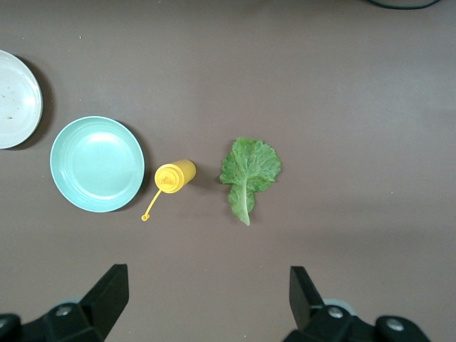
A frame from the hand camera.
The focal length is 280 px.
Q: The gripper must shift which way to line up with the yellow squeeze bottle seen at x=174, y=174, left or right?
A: The answer is left.
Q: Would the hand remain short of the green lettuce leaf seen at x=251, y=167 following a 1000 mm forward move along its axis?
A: no
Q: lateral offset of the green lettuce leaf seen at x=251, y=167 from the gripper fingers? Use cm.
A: 5.8 cm right to line up with the green lettuce leaf seen at x=251, y=167.
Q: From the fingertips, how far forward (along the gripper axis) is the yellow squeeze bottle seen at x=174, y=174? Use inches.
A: About 10.8 in.
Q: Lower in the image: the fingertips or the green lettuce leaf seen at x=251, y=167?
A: The fingertips are lower in the image.
